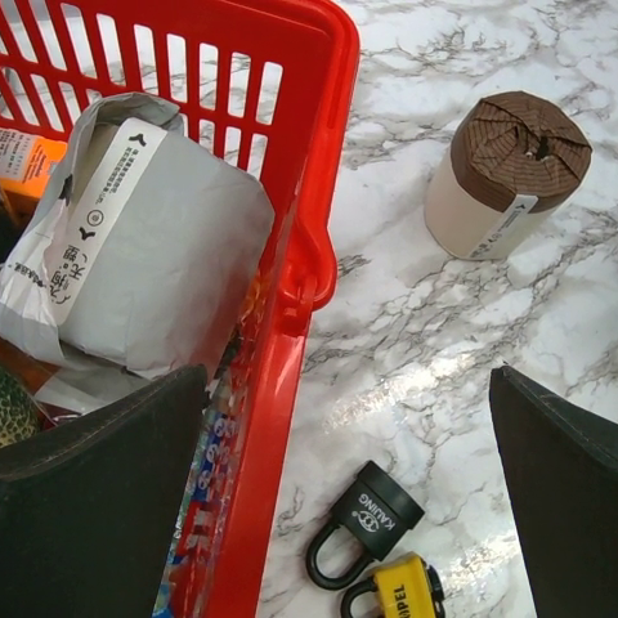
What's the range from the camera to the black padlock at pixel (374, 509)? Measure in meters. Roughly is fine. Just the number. 0.36
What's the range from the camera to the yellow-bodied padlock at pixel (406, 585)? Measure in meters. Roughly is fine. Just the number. 0.35
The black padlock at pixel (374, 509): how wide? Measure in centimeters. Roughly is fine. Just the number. 5
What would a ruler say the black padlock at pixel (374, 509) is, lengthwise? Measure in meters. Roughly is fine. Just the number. 0.09
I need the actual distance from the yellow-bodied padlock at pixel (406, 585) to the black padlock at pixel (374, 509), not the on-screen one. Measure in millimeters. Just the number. 54
